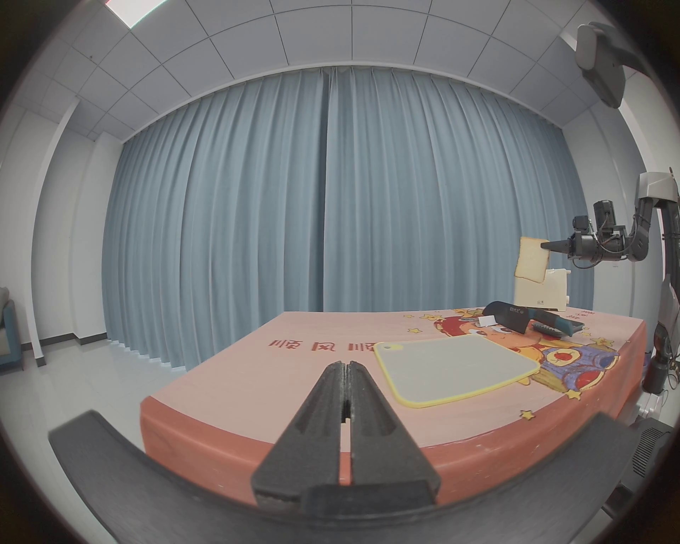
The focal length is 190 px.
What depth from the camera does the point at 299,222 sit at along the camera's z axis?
1.169 m

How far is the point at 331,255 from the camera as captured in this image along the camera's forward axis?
1.145 meters

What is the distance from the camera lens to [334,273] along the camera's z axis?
3.787 feet

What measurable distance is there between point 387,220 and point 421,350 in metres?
0.968

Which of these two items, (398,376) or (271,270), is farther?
(271,270)

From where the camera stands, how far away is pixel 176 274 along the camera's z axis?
121.2cm

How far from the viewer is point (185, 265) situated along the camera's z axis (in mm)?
1216

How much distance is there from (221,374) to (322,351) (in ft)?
0.601

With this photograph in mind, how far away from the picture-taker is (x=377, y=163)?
117.3 cm

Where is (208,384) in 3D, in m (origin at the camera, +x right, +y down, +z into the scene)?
(-0.182, 0.157, 0.197)

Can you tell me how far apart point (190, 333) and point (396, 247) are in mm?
1736

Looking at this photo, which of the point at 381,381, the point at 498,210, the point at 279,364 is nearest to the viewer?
the point at 381,381

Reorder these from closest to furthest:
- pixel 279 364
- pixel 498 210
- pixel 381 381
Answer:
pixel 381 381
pixel 279 364
pixel 498 210

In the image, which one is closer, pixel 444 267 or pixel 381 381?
pixel 381 381

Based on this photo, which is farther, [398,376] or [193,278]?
[193,278]

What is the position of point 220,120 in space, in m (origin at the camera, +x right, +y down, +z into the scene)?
(-1.119, -1.412, 1.242)

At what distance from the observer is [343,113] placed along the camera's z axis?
118.7 centimetres

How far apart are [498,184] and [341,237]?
1.365 m

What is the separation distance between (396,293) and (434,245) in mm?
412

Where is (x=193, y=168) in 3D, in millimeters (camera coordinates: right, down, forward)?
(-1278, -899, 1224)

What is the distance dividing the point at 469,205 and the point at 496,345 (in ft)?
3.985

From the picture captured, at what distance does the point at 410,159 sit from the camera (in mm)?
1143

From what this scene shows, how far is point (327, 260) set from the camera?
3.705 feet
